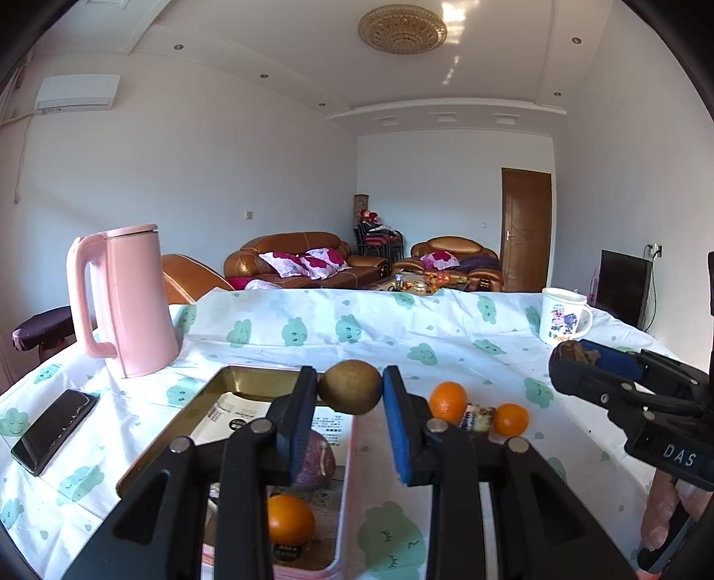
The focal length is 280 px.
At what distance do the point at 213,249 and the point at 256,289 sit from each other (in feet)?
7.804

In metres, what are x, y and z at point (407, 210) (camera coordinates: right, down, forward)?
(1.000, -1.633, 4.452)

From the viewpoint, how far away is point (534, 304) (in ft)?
1.689

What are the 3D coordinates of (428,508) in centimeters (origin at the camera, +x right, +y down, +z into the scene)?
(5.8, 15.0, 15.5)

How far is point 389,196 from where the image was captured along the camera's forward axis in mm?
4541

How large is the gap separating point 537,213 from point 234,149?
4414 mm

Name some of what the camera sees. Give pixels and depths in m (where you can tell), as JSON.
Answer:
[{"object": "pink kettle", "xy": [134, 299], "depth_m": 0.298}, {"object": "black phone", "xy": [56, 430]}, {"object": "pink tin box", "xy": [346, 491], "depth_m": 0.135}, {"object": "brown kiwi", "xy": [350, 386], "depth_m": 0.112}, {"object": "purple fruit", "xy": [315, 460], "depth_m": 0.161}]

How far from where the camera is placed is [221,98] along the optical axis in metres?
2.064

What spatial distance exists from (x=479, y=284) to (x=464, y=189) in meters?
1.827

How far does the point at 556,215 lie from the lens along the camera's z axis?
3292 mm

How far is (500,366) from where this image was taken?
1.117 feet

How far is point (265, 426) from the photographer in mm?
77

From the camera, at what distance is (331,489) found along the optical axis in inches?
6.97

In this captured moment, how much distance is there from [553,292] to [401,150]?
4.702 metres

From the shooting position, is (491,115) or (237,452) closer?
(237,452)

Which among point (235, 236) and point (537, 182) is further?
point (537, 182)

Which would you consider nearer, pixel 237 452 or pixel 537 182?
pixel 237 452

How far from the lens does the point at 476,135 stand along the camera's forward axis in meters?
3.572
